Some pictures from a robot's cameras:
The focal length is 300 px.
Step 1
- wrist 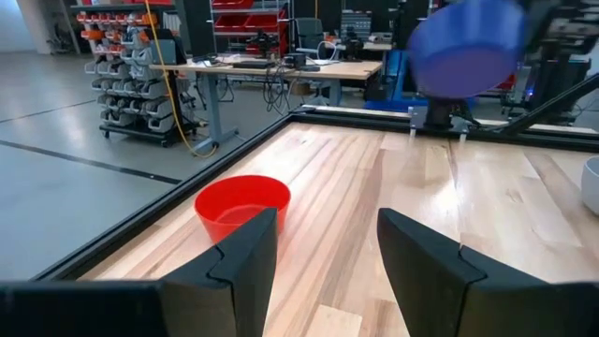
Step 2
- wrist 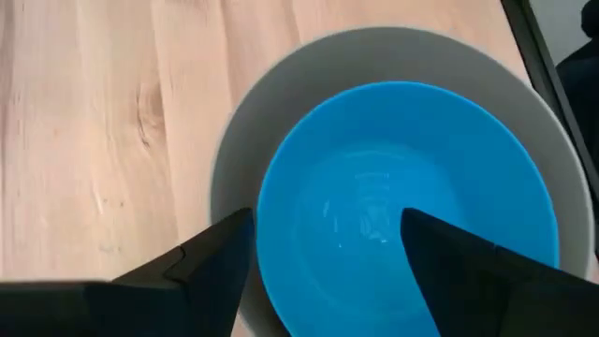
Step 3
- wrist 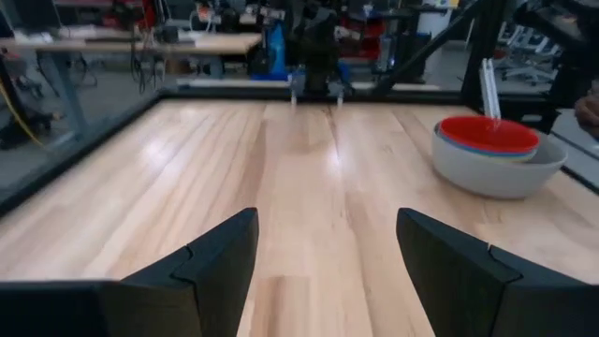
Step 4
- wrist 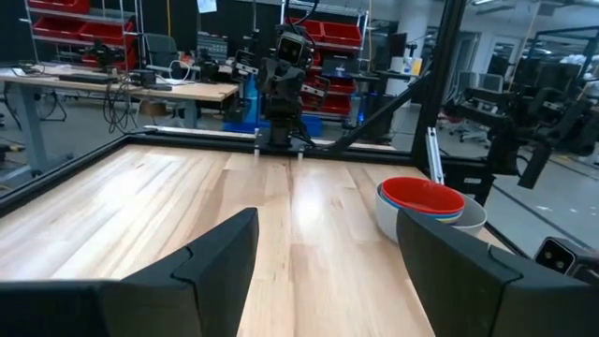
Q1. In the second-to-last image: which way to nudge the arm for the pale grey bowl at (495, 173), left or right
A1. Right.

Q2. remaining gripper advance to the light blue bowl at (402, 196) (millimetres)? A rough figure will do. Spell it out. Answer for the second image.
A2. Seventy millimetres.

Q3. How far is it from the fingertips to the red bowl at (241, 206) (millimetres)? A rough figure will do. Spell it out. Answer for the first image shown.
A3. Three hundred forty millimetres.

